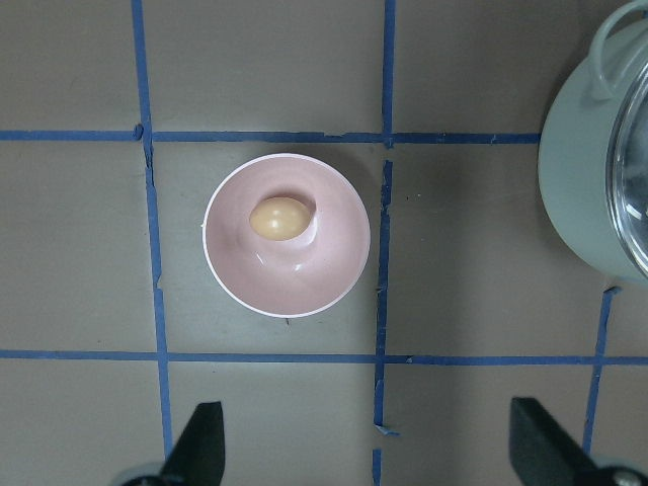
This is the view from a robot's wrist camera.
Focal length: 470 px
If the wrist camera rolled 180 degrees about its lens axis, on which side of the egg @ x=279, y=218 would the lid appear, right or left?
A) right
B) left
-> B) left
Turn this picture upside down. Is the egg @ x=279, y=218 then on the left or right of the lid?
A) right
B) left
-> A) right
